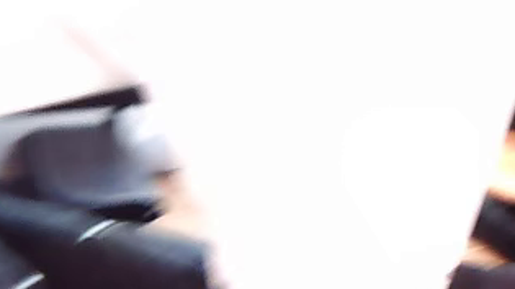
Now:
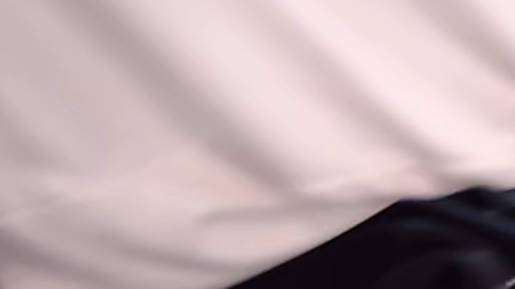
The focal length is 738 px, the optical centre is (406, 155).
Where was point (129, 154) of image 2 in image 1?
out of view
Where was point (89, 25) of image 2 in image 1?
out of view
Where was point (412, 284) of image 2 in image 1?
out of view
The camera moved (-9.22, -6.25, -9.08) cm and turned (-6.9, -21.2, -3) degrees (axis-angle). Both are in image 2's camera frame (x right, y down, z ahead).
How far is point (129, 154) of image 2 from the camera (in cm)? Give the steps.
Same point in image 1: out of view, so can't triangulate
Depth by eye ≈ 37.0 cm
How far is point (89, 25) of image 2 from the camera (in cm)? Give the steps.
Same point in image 1: out of view, so can't triangulate
Depth by eye ≈ 33.4 cm
